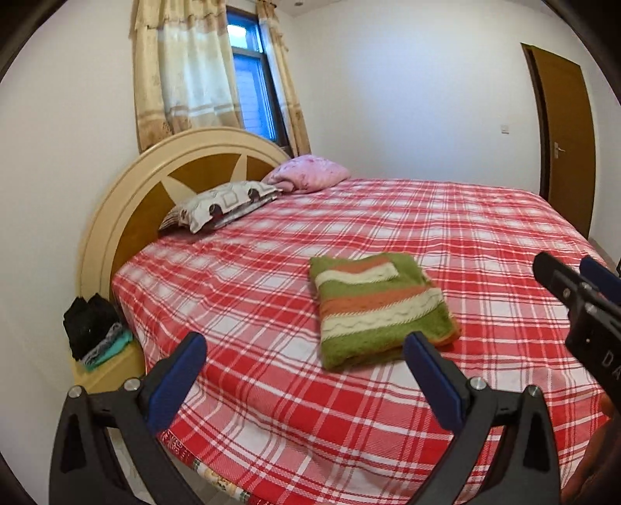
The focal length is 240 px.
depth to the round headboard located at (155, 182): 1035 mm
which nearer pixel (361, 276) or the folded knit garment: The folded knit garment
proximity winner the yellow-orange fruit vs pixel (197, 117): Can't see any yellow-orange fruit
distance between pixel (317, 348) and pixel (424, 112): 2430 mm
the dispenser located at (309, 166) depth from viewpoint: Not visible
